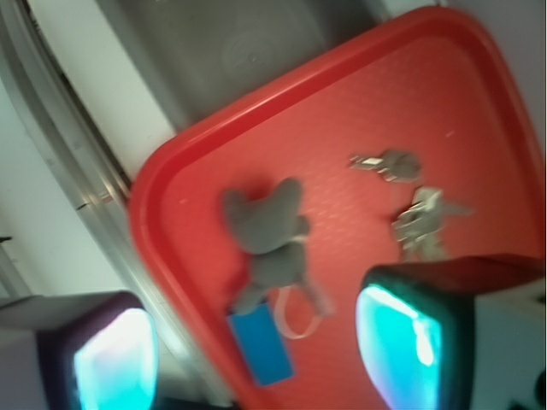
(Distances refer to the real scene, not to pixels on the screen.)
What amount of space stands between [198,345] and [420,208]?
0.614 ft

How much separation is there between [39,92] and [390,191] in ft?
0.856

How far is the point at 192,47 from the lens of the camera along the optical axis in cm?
19.2

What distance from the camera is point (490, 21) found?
197mm

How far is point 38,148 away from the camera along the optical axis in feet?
0.624

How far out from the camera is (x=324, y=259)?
20.2cm

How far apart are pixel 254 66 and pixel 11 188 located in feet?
0.648

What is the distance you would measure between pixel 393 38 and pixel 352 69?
0.036 meters

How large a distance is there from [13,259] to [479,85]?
1.235 ft

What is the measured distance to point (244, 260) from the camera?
199 millimetres

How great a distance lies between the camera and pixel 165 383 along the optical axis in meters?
0.208

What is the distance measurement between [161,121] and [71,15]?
0.104 metres

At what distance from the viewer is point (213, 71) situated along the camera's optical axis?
0.193 metres

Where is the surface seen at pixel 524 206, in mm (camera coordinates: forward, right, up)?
(210, 216, 2)

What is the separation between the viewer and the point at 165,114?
19.3cm

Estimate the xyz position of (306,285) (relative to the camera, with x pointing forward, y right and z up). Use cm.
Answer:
(20.1, 3.3, -5.5)

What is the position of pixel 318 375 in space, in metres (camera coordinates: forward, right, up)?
(0.210, 0.045, -0.127)

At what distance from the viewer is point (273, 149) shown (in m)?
0.193
